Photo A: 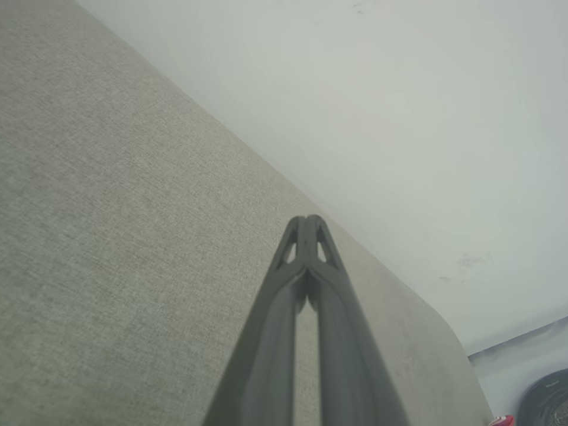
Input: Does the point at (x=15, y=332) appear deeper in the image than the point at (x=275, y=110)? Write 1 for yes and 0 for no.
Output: 0
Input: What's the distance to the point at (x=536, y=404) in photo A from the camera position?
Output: around 87.5 cm
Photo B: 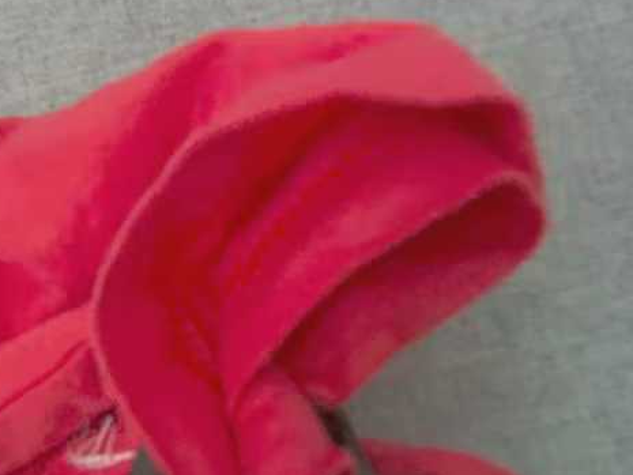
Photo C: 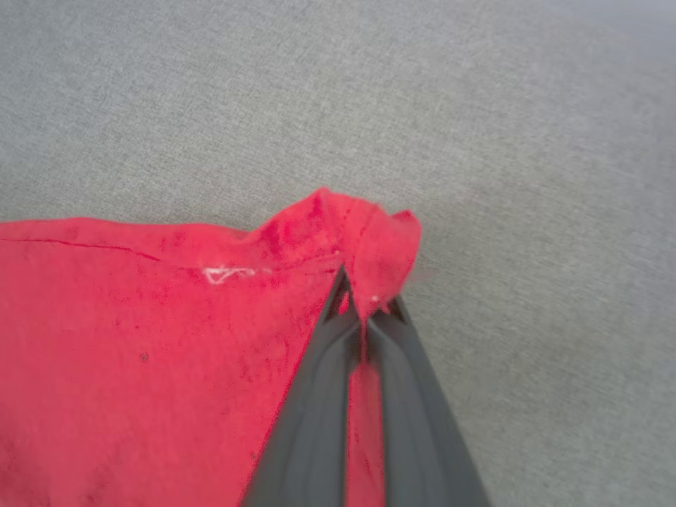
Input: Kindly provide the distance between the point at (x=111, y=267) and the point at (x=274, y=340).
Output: around 10.7 cm
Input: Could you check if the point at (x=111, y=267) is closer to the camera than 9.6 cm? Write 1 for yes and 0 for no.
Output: 0
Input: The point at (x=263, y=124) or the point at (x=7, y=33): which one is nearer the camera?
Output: the point at (x=263, y=124)
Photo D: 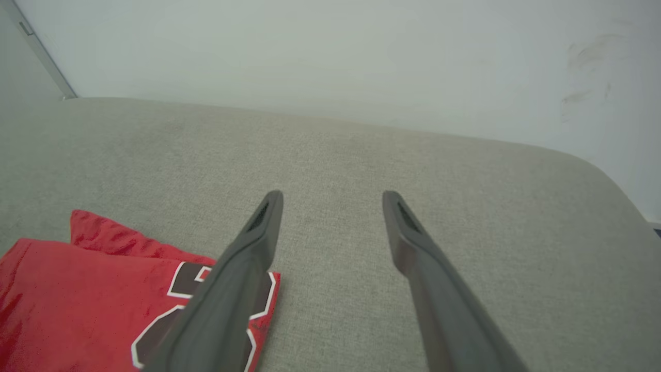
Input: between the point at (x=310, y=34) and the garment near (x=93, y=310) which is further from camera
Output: the point at (x=310, y=34)
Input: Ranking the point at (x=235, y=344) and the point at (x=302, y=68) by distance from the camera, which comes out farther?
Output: the point at (x=302, y=68)
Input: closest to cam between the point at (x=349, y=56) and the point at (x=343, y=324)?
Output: the point at (x=343, y=324)
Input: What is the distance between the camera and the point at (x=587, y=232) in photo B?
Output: around 13.2 cm
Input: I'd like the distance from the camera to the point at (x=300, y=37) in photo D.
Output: around 54.0 cm
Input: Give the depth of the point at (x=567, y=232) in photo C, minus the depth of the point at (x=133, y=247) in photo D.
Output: -3.7 cm
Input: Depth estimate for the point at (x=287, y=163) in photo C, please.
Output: around 20.6 cm
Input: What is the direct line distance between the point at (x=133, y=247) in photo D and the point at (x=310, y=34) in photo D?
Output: around 50.3 cm
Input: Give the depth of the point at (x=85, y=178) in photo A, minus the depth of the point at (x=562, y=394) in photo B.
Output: 8.5 cm
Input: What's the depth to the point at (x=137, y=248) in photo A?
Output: around 20.9 cm
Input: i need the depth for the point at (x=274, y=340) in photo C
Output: around 18.6 cm
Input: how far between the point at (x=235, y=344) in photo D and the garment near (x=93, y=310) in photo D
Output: around 21.0 cm
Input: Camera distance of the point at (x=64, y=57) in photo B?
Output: around 13.7 cm
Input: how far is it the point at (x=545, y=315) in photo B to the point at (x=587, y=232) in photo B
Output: around 1.8 cm
